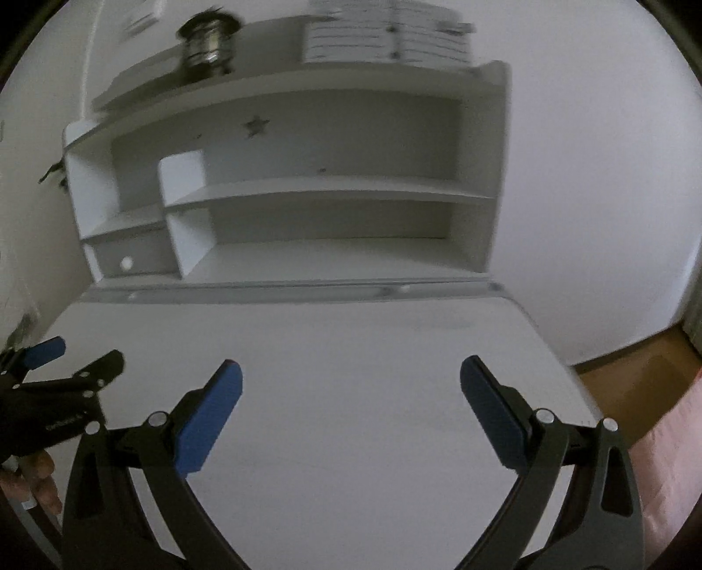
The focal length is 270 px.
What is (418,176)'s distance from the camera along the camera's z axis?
1.475 feet

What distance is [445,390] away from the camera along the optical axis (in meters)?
0.221

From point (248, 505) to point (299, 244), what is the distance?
1.386ft

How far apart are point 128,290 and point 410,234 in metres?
0.539

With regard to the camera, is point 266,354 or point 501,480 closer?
point 501,480

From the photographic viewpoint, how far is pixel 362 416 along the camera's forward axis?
0.660ft

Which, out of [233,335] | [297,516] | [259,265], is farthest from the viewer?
[259,265]

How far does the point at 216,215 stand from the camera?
18.52 inches

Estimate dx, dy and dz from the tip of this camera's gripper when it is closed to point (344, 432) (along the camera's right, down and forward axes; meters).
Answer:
(-0.006, 0.072, 0.059)

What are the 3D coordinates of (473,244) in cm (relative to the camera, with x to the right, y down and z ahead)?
(20.3, -7.7, 41.4)

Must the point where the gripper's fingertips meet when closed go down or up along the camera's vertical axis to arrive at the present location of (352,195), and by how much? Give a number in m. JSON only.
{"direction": "up", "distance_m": 0.164}

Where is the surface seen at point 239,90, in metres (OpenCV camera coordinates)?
(-0.179, -0.323, 0.319)

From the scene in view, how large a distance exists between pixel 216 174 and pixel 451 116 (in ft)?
1.470

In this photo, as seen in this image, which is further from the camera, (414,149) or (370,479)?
(414,149)

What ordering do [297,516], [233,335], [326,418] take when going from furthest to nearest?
[233,335], [326,418], [297,516]

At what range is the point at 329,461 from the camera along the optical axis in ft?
0.546

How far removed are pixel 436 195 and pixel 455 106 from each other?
22.1cm

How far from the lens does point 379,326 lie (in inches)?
11.66

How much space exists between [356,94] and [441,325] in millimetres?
401

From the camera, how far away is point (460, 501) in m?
0.133

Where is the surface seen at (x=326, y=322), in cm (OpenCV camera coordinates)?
(-2.8, 3.6, 30.2)

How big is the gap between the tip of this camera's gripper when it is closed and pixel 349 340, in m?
0.149

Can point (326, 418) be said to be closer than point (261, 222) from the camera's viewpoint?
Yes

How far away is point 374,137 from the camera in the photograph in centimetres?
41.7

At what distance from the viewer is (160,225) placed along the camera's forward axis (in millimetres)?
345

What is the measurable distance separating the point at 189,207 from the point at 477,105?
0.489 meters

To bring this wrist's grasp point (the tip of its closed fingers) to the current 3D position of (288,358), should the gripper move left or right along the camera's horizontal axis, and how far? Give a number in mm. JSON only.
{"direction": "left", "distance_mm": 63}
